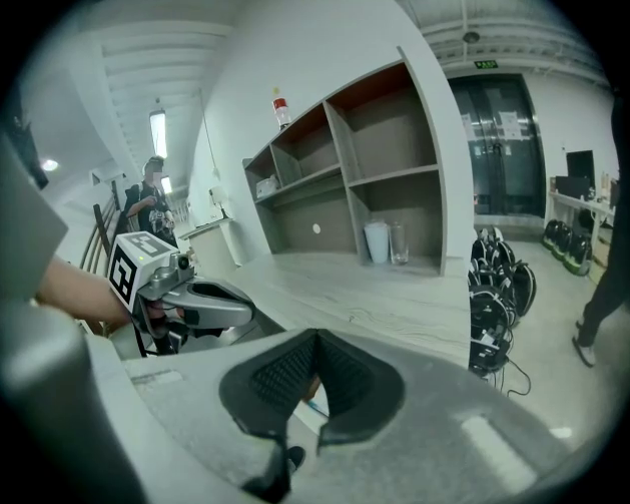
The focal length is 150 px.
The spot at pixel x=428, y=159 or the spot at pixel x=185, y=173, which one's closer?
The spot at pixel x=428, y=159
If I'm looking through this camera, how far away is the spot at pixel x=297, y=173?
Approximately 0.664 m
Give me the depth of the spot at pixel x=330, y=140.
Approximately 0.512 m
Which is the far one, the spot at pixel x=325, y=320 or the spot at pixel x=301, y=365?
The spot at pixel x=325, y=320
